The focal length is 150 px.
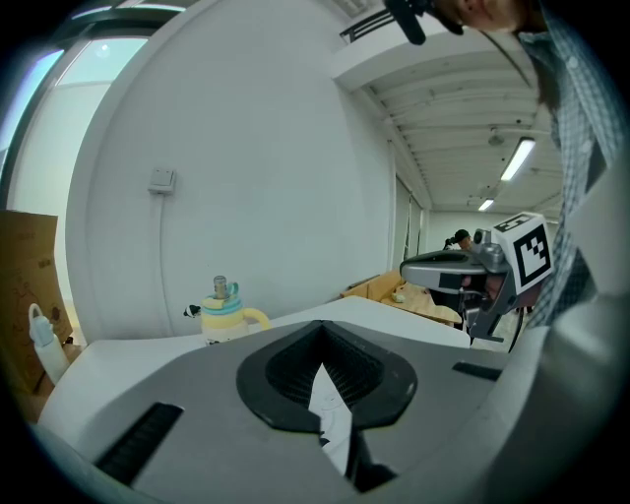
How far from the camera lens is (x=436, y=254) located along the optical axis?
164mm

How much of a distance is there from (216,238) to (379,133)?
189.9cm

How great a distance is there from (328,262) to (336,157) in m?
0.70

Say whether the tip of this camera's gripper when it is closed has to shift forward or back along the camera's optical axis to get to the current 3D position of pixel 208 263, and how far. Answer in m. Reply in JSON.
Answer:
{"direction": "forward", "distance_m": 0.361}

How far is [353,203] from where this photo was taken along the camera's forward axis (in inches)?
41.89

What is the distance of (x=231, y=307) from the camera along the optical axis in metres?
0.30

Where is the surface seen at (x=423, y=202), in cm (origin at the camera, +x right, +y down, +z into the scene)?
(314.8, -143.8, 372.7)

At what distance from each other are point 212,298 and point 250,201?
0.41 meters

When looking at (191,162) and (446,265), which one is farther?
(191,162)

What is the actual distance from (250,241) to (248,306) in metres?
0.28

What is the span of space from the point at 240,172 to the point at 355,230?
0.86 meters

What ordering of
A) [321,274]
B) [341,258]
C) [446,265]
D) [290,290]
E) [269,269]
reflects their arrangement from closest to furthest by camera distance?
[446,265], [269,269], [290,290], [321,274], [341,258]

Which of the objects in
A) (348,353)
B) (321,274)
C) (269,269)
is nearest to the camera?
(348,353)

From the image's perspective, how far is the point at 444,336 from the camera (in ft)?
1.30

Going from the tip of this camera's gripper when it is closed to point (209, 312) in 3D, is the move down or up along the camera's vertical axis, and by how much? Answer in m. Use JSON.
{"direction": "down", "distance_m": 0.085}

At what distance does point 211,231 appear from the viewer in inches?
18.45

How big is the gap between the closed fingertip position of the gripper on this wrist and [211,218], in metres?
0.56

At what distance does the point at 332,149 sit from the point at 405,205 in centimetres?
252.1

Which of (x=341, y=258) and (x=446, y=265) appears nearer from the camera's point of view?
(x=446, y=265)

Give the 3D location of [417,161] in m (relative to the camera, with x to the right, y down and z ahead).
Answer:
(1.813, -1.606, 2.138)

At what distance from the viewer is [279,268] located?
0.69 meters

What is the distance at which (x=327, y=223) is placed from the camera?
885 mm

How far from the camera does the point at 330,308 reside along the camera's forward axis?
0.66 m

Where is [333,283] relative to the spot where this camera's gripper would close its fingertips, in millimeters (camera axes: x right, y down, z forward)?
(100, 164, 871)

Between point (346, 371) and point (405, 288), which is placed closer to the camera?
point (346, 371)

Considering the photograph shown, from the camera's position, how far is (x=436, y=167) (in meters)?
2.13

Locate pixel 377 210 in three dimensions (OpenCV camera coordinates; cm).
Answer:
(59.1, -40.0, 137.0)
